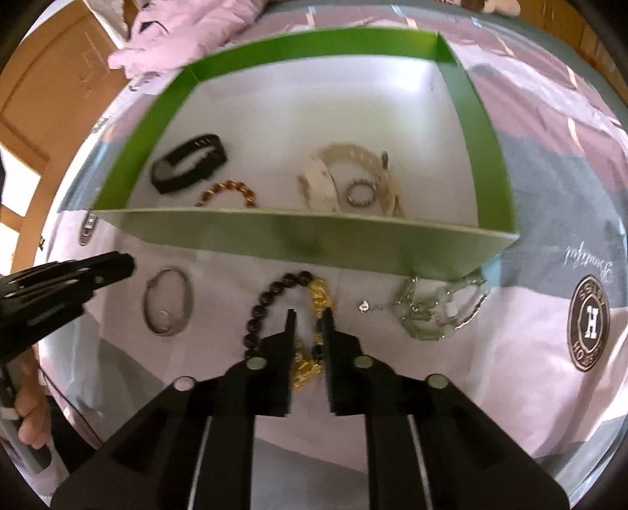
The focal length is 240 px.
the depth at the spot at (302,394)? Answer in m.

~0.131 meters.

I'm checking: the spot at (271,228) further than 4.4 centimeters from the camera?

Yes.

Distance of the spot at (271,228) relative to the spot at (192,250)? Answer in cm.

~11.1 centimeters.

